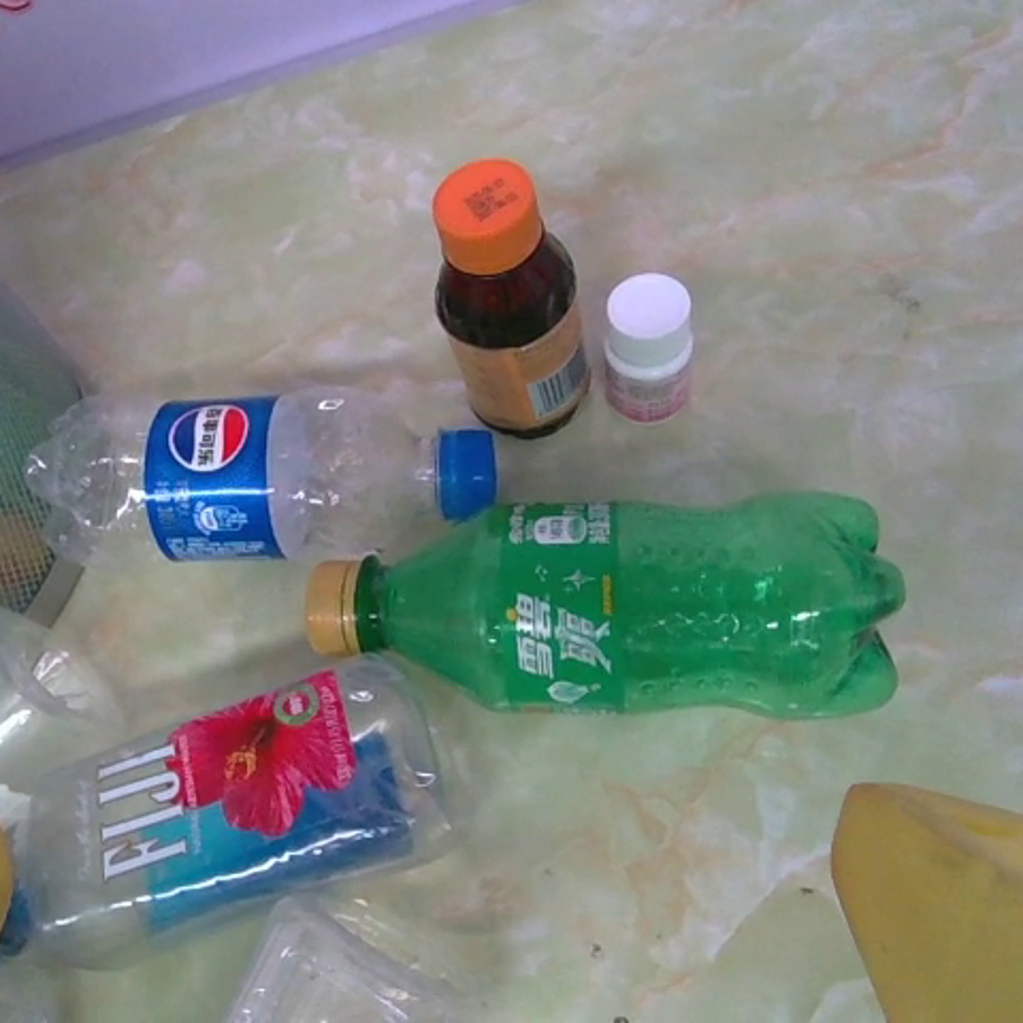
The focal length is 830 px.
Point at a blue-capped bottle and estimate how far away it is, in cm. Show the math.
Position in the image: (248, 474)
Opposite edges: (26, 479), (493, 470)
Size in pixels = sqrt((493 - 26)^2 + (479 - 470)^2) = 467 px
True size ≈ 15.4 cm
Depth = focal length * true size / size in pixels = 830 * 15.4 / 467 = 27.4 cm
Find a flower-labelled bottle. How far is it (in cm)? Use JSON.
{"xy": [239, 821], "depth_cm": 22.0}
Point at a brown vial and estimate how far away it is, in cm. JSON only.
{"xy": [504, 299], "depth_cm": 24.2}
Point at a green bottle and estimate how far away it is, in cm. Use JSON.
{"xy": [655, 608], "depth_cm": 20.9}
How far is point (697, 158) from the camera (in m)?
0.341
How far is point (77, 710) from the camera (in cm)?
28.4
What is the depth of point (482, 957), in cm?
23.7
